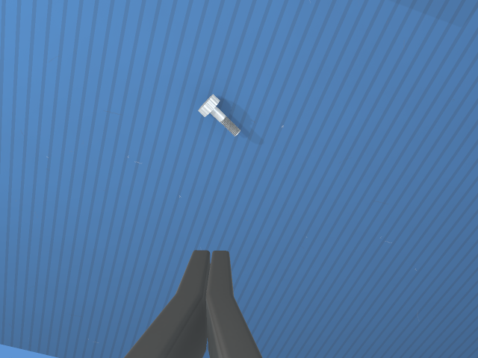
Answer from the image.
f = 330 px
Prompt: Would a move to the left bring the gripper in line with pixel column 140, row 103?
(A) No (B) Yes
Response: (B) Yes

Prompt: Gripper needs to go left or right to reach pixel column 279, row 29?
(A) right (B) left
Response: (A) right

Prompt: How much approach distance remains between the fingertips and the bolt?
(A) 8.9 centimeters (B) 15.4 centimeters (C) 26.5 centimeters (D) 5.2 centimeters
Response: (C) 26.5 centimeters

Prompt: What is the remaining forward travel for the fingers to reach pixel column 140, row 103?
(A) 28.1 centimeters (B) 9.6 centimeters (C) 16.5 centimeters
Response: (A) 28.1 centimeters

